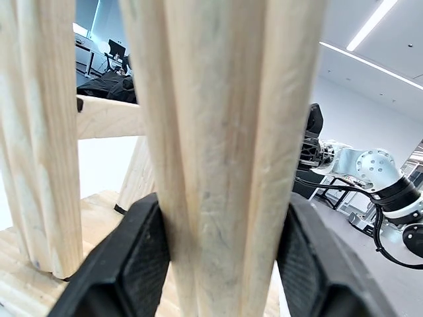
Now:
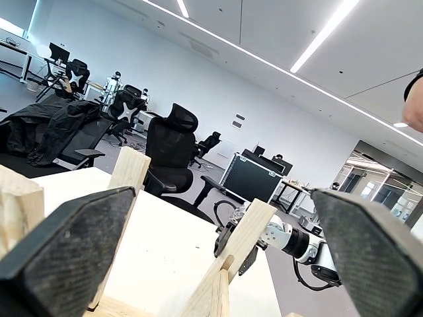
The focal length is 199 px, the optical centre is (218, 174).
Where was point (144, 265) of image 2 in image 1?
hidden
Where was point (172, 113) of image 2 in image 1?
hidden
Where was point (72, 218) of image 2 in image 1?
on the gripper
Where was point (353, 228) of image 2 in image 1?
on the gripper
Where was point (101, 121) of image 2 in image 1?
hidden
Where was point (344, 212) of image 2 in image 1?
on the gripper
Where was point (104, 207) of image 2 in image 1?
on the gripper
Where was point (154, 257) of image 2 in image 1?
hidden
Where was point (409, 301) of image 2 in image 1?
on the gripper
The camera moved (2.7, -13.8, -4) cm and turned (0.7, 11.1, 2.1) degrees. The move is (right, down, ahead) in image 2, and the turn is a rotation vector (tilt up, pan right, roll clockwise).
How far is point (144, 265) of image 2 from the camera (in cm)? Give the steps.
Same point in image 1: hidden, so can't triangulate
Depth ≈ 42.2 cm
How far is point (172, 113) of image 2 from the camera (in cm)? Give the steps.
Same point in image 1: hidden, so can't triangulate
Depth ≈ 124.6 cm
